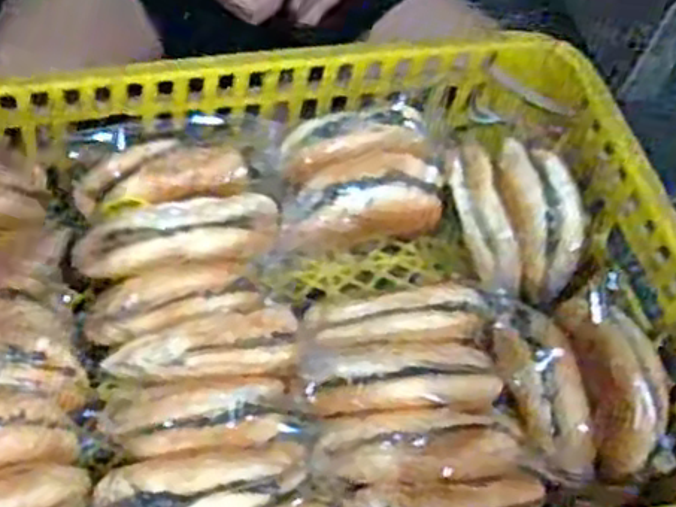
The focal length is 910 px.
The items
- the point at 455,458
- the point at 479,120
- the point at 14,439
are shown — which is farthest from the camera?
the point at 479,120

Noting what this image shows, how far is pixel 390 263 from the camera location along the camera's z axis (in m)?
0.810

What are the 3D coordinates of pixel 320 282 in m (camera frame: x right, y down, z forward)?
(-0.017, 0.026, 0.790)

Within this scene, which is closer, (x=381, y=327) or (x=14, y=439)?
(x=14, y=439)

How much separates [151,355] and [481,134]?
0.360m

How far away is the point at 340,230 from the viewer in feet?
2.495

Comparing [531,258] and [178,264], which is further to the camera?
[531,258]

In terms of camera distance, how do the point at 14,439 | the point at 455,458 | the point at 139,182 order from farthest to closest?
the point at 139,182
the point at 455,458
the point at 14,439

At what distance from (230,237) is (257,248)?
35 millimetres

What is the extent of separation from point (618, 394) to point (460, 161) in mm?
225

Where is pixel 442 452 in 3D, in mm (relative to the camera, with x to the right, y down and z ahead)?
(69, 137, 638)

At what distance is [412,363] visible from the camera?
0.669 meters

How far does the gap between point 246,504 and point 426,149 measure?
0.325 m

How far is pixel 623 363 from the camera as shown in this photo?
0.687m

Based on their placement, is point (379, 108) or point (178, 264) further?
point (379, 108)

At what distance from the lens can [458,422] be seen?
0.644 m

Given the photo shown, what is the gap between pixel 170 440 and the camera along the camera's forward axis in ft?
2.001

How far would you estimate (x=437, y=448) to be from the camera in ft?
2.095

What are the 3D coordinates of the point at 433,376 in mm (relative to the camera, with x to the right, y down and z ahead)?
(65, 88, 663)

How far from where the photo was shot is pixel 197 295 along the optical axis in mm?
690

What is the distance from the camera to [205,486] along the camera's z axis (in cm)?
58.9

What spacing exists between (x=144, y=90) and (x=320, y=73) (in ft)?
0.482

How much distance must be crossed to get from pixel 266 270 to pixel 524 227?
20.9 centimetres
